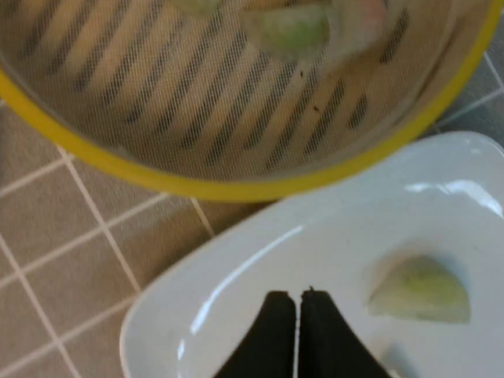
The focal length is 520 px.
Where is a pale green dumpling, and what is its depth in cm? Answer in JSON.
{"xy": [421, 293], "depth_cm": 27.9}
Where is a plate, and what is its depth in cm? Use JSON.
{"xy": [439, 205], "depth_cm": 29.8}
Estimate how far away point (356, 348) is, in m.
0.088
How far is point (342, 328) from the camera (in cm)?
9.6
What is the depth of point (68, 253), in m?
0.273
